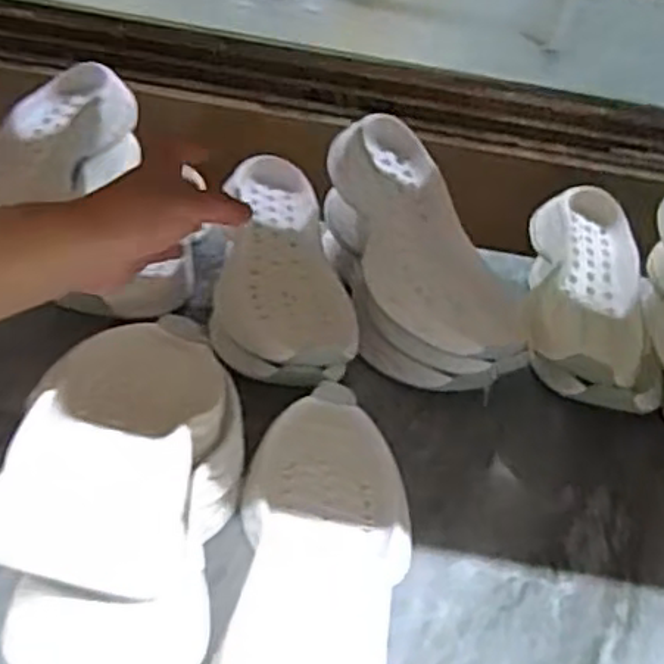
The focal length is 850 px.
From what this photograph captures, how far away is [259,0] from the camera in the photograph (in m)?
0.196

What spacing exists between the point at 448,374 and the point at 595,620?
8.10 inches

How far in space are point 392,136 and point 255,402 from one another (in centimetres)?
28.6

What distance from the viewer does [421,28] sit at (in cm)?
19.7

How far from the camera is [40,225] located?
0.431 m

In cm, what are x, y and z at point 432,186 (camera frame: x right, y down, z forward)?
(8.8, -13.1, 75.1)

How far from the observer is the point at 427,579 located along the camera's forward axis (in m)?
0.539

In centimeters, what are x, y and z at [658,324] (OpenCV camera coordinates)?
(27.4, -0.8, 73.7)

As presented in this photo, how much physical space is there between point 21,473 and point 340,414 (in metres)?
0.275

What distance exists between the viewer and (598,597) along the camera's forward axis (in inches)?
22.00

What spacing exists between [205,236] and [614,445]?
419mm

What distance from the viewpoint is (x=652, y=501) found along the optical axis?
658 mm

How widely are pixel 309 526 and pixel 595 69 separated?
1.274 feet

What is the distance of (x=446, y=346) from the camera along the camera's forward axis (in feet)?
2.157

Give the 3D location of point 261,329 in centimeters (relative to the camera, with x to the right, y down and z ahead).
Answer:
(-5.5, -0.4, 65.0)

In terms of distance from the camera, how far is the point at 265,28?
0.652 ft

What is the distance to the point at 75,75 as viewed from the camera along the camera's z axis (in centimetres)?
75.7

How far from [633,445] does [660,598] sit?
0.516 ft
